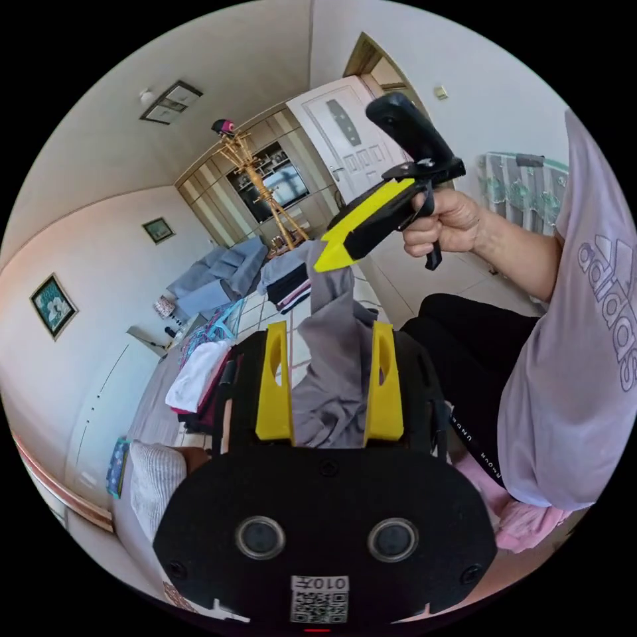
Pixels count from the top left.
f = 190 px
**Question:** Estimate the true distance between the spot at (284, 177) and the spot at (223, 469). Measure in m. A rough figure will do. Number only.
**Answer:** 4.83

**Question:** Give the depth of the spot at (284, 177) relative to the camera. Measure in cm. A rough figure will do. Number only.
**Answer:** 340

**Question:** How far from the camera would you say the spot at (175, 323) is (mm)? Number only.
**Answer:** 2392

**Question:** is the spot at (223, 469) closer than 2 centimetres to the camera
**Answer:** No.

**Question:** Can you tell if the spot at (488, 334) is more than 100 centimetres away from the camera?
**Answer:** No.

